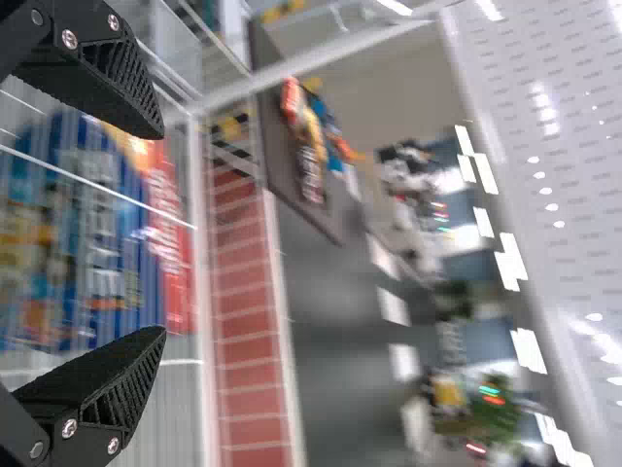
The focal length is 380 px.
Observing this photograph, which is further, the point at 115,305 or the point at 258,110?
the point at 258,110

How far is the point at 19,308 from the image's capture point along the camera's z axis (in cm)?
38.3

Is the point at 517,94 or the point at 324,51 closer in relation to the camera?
the point at 517,94

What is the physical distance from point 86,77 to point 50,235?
0.363m

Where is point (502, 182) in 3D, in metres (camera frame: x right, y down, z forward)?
(0.174, -0.045, 0.353)

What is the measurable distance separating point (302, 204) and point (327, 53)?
0.948 m

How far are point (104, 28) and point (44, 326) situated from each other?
14.97 inches

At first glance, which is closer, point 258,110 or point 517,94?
point 517,94

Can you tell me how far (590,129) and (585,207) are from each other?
0.073 m

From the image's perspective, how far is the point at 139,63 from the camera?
125 millimetres

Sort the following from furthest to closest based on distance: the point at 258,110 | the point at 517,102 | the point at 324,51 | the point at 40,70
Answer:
1. the point at 258,110
2. the point at 324,51
3. the point at 517,102
4. the point at 40,70

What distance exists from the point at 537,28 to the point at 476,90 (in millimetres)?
85

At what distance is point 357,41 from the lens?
459 millimetres

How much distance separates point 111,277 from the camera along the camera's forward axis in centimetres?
39.9

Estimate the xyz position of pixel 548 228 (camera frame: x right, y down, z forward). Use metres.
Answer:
(0.201, -0.003, 0.328)

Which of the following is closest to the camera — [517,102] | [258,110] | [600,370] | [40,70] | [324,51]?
[40,70]

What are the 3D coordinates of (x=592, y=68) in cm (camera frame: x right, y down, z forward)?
(25.5, -15.0, 34.9)

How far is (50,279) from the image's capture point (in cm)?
38.8

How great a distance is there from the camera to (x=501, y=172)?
1.165 feet

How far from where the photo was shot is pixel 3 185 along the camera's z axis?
1.345 feet

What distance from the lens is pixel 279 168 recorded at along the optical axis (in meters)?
1.298

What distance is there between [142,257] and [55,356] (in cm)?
12.6

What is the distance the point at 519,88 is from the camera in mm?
369
